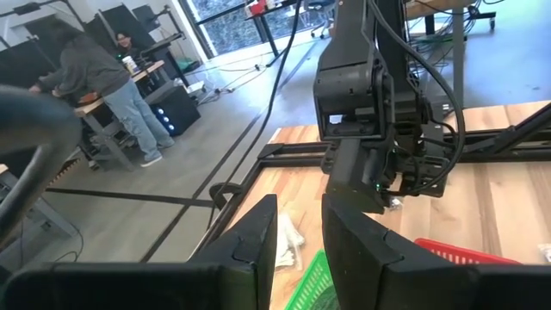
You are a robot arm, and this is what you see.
Prompt: Which way to the red basket located at (460, 255) from the tool tip, left or right?
Response: right

Prompt: What translation, sideways and vertical only, points the jaws at the green basket located at (316, 281) (mm)? Leave out the unit. Count right and up as positive.
Response: +47, -254

Prompt: How much does the wrist need to advance for the fingertips to be even with the green basket located at (316, 281) (mm)? Leave out the unit.
Response: 225

